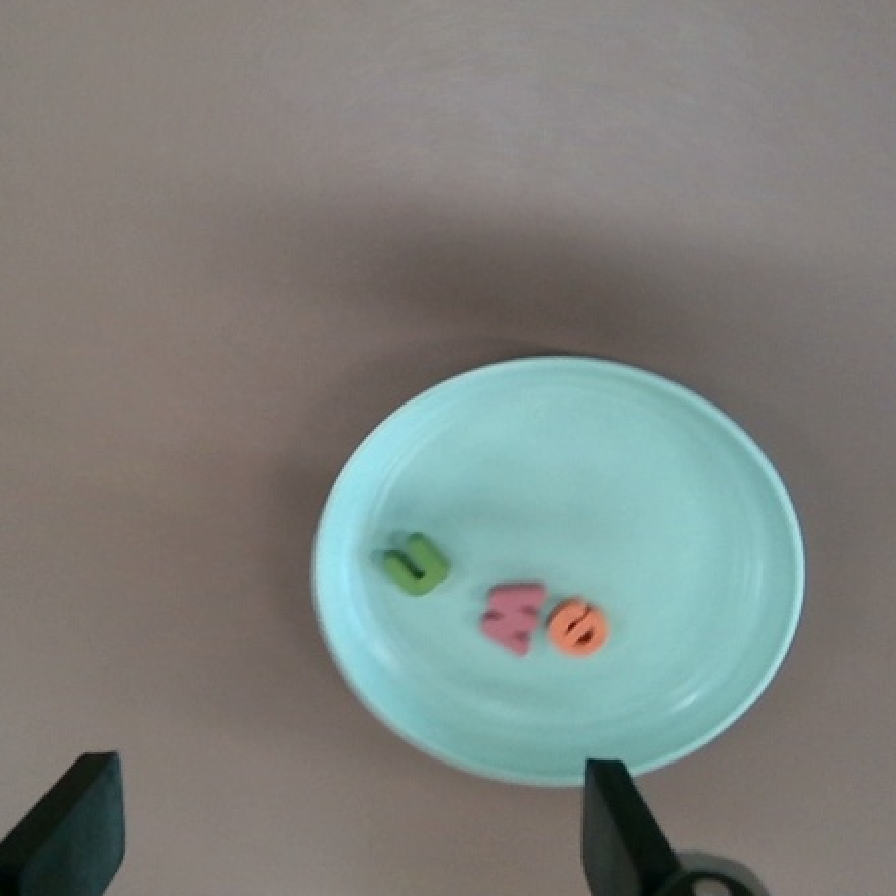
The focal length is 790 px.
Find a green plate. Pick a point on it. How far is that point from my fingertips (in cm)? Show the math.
Where the fingertips would meet: at (360, 773), depth: about 16.4 cm
Green plate: at (561, 569), depth: about 34.3 cm
Forward = object depth - fingertip depth = 34.3 - 16.4 = 17.9 cm
Right of the fingertips: about 7.6 cm
Down from the fingertips: about -2.4 cm
Distance = sqrt(forward^2 + right^2 + down^2) = sqrt(17.9^2 + 7.6^2 + (-2.4)^2) = 19.6 cm
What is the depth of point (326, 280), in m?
0.315
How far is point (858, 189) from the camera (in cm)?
27.4
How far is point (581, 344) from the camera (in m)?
0.309
